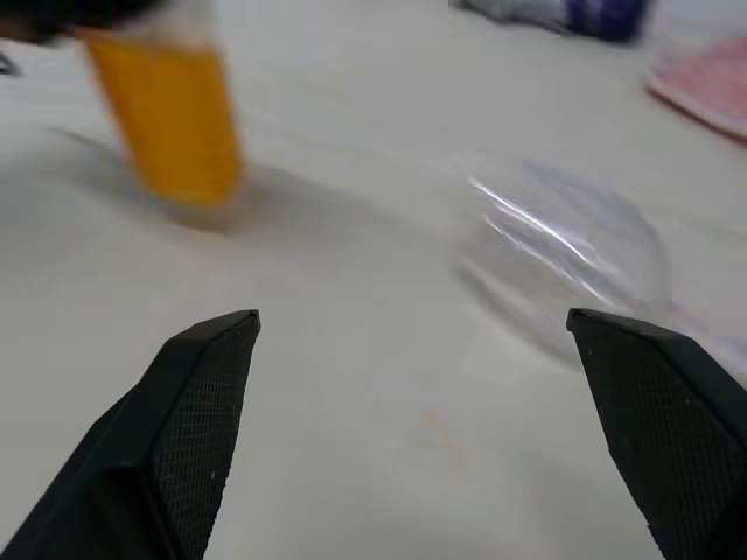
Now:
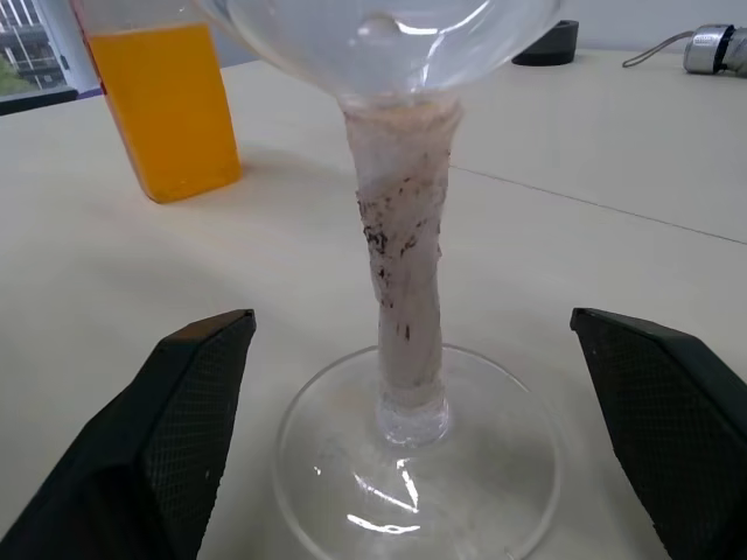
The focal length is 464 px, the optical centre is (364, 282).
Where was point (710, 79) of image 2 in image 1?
[469, 17]
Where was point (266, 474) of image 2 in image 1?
[177, 210]
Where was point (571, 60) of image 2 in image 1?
out of view
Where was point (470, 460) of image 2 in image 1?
[251, 200]
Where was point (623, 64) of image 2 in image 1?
[426, 0]
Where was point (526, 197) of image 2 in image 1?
[316, 101]
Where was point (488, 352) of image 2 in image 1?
[266, 168]
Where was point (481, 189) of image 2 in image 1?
[294, 97]
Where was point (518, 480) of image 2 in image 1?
[266, 204]
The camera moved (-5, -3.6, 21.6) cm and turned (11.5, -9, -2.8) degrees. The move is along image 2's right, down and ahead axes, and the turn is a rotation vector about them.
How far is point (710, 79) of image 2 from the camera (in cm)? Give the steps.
In image 1: (469, 17)
Lens distortion: too large to triangulate
Estimated depth ≈ 37.1 cm
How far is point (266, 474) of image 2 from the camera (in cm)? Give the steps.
In image 1: (177, 210)
Lens distortion: small
Without the rotation = (177, 210) rotated by (-11.5, 9, 2.8) degrees = (260, 298)
Disparity in y = 298 - 474 = -176 px
Pixels from centre = 298 - 282 = 16 px
Depth = (focal length × move down - pixels from centre × move ahead) / disparity = (464 × (-3.6) - 16 × 21.6) / (-176) = (-1670.4 - 345.6) / (-176) = -2016 / (-176) = 11.5 cm
